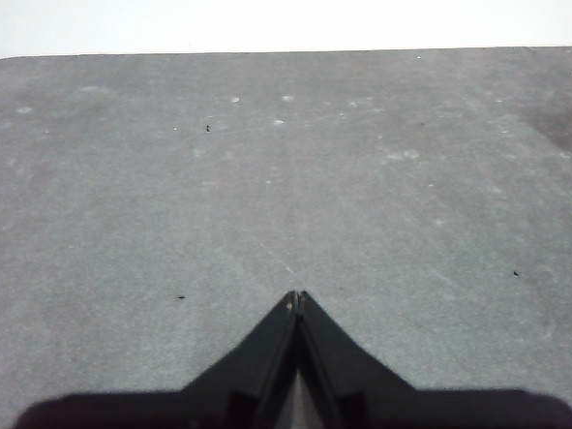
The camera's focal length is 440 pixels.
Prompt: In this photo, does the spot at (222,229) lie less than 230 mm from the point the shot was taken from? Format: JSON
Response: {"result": false}

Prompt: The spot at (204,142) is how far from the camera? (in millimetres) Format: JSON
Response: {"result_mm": 452}

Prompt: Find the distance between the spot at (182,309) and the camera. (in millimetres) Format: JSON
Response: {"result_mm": 268}

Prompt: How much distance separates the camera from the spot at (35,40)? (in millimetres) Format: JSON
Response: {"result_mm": 679}

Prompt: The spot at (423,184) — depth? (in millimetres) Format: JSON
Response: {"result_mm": 386}

